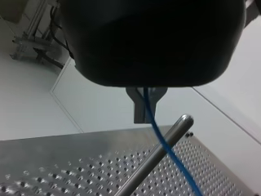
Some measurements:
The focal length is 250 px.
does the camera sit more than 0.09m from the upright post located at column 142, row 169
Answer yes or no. Yes.
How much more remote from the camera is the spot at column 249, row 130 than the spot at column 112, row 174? Along the optical axis, the spot at column 249, row 130 is offset behind the spot at column 112, row 174 by 0.699m.
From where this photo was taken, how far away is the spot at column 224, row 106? The camera sees the spot at column 224, row 106 at a depth of 1.161m.
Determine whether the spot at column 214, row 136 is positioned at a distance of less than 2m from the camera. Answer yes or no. Yes.
